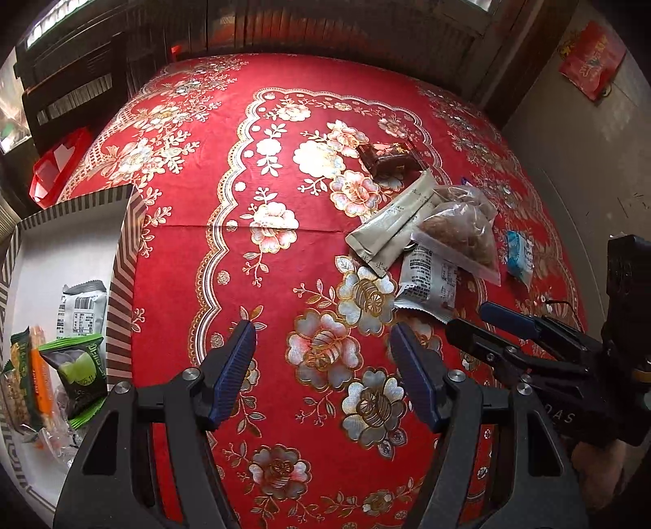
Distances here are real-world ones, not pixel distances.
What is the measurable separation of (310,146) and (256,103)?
13.1cm

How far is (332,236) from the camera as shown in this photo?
0.738ft

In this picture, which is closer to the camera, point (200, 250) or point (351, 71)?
point (200, 250)

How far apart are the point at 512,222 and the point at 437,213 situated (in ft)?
0.671

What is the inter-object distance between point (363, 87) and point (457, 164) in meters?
0.232

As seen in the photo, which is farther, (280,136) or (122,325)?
(280,136)

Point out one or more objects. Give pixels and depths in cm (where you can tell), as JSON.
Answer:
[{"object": "beige sachet", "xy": [390, 219], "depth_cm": 22.5}, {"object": "green packet", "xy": [79, 368]}, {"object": "dark wooden chair", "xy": [73, 85]}, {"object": "red flowered tablecloth", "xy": [285, 195], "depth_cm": 23.7}, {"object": "striped box", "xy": [124, 276], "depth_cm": 15.3}, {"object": "red bag", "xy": [57, 162]}]

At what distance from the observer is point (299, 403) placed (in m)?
0.161

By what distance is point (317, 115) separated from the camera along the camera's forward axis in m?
0.308

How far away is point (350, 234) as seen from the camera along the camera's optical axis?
219 millimetres

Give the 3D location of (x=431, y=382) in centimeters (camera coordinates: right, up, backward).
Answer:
(3.6, -3.9, -7.2)

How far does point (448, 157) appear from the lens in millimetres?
324

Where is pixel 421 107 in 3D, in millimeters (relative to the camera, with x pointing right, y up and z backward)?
(194, 309, -391)

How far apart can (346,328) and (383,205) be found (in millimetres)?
136

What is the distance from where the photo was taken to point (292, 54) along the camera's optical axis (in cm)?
43.1

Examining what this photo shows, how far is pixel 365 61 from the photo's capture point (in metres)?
0.494

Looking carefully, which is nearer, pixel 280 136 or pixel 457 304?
pixel 457 304

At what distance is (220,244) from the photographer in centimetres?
20.3
